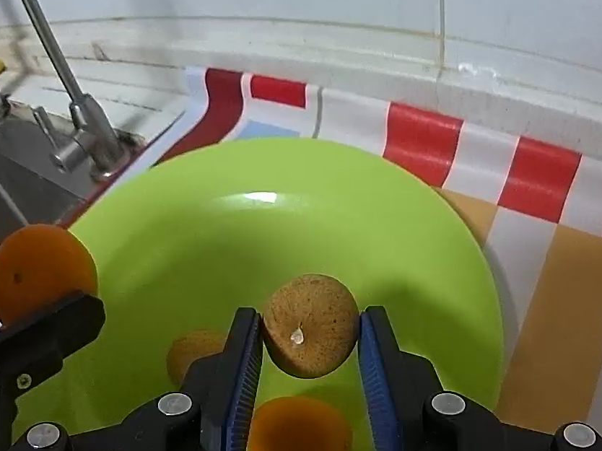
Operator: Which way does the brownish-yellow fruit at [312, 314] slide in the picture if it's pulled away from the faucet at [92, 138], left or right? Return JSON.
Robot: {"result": "right"}
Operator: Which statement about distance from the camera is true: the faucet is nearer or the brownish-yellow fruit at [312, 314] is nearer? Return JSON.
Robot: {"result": "the brownish-yellow fruit is nearer"}
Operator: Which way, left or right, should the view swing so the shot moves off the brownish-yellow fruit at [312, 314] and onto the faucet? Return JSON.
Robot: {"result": "left"}
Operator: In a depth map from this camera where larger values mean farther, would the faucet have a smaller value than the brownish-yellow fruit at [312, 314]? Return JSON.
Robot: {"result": "no"}
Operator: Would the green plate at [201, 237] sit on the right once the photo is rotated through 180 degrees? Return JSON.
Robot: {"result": "yes"}
